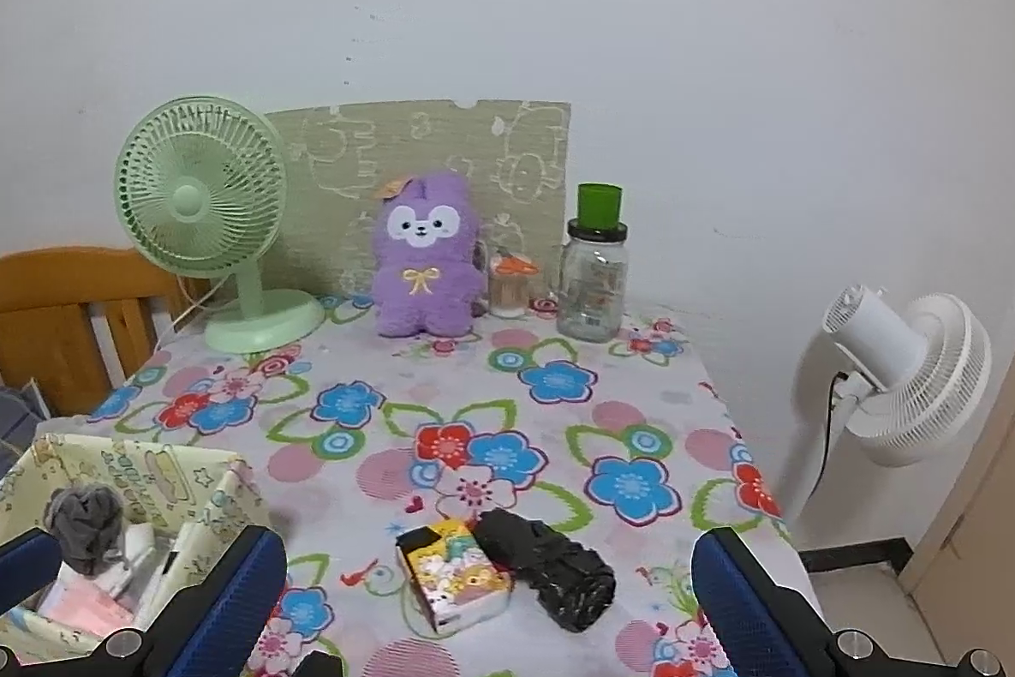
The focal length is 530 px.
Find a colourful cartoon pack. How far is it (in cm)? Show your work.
Location: (458, 577)
Endpoints: (413, 590), (489, 558)
Size in the image = sqrt((489 - 413)^2 + (590 - 558)^2) = 82 px
True size: about 5.2 cm
Distance = focal length * true size / size in the image = 530 * 5.2 / 82 = 33.6 cm
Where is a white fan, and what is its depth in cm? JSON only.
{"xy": [908, 378], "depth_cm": 58.3}
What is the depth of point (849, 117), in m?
0.59
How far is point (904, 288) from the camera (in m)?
0.72
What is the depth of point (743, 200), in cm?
67.6
